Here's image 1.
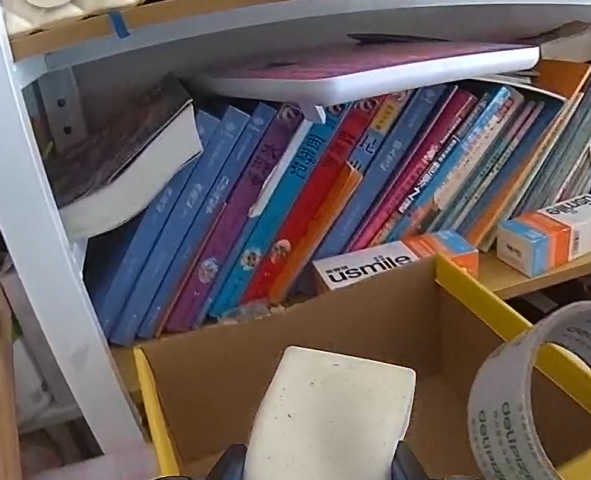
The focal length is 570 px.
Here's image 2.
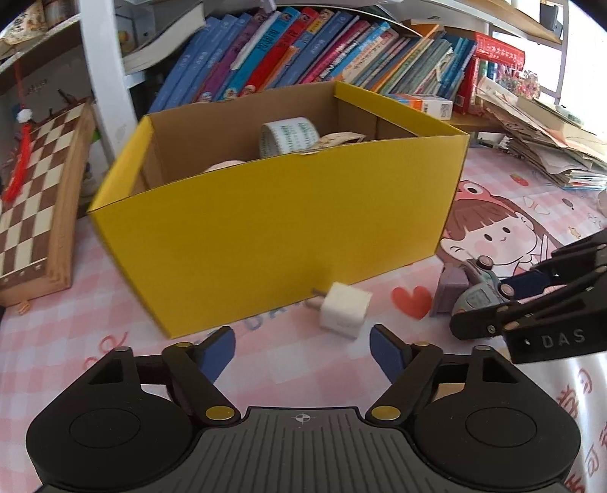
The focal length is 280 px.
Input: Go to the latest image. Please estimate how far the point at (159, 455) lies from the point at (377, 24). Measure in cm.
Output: 53.2
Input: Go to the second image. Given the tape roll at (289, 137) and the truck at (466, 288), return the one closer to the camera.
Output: truck
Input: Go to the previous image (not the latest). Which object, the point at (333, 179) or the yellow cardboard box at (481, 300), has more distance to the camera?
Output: point at (333, 179)
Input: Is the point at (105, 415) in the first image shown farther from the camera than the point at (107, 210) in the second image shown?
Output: Yes
